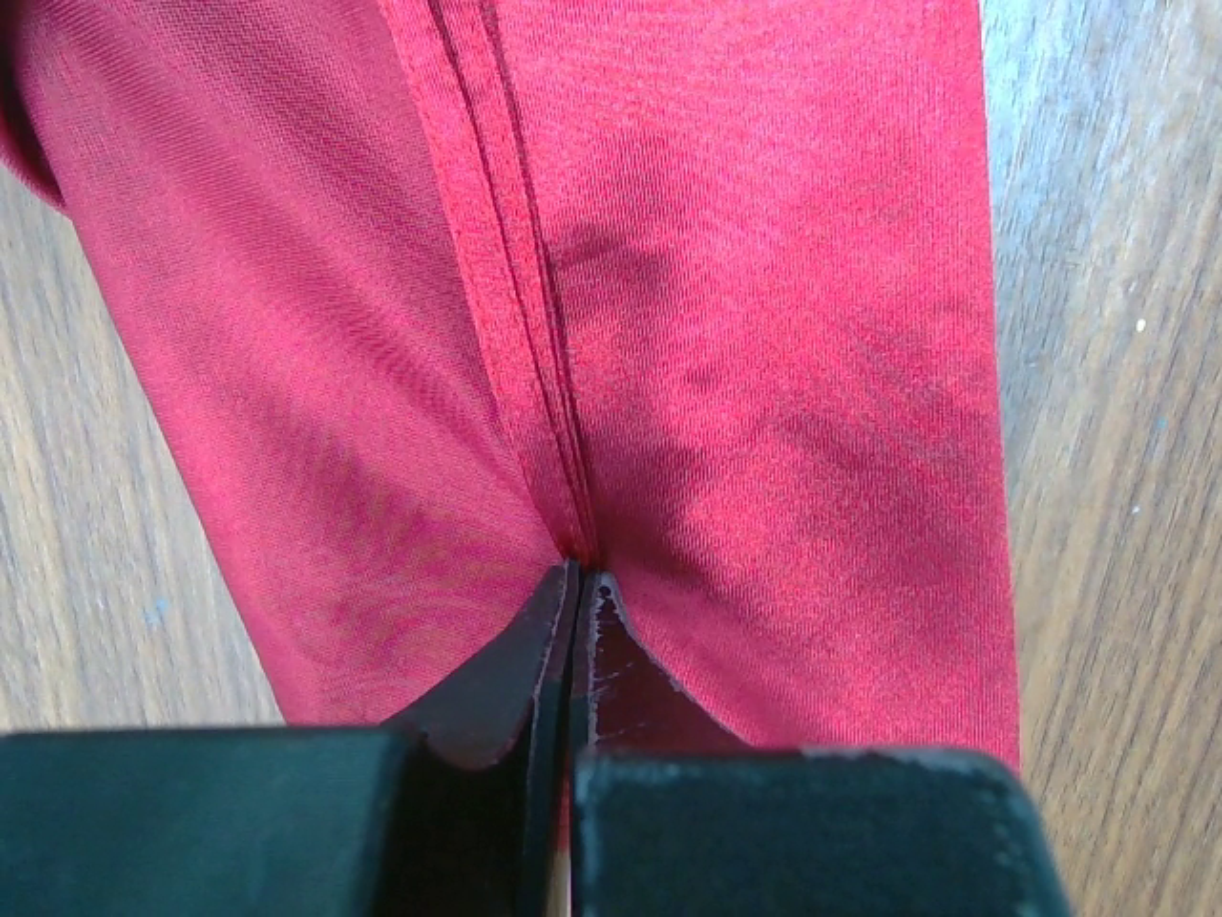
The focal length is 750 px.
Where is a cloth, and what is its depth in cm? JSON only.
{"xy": [489, 291], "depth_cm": 13.1}
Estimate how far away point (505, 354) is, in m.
0.13
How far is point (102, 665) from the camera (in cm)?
17.5
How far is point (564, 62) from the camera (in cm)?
11.9
